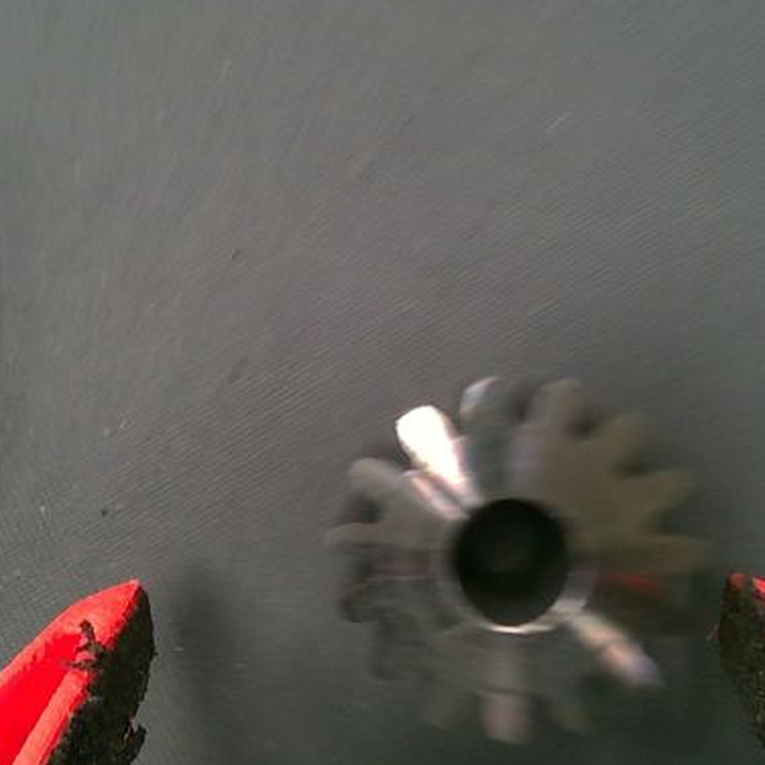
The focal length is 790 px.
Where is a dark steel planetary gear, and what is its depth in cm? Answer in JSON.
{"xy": [491, 552], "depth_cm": 10.0}
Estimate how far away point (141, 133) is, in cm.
11.1
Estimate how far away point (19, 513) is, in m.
0.12
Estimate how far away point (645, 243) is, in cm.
10.9
